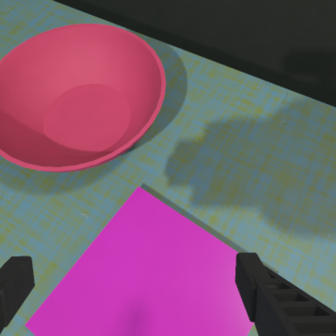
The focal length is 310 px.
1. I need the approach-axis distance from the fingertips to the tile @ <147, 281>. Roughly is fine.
Around 8 cm to go.
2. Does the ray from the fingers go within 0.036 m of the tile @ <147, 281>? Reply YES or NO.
NO
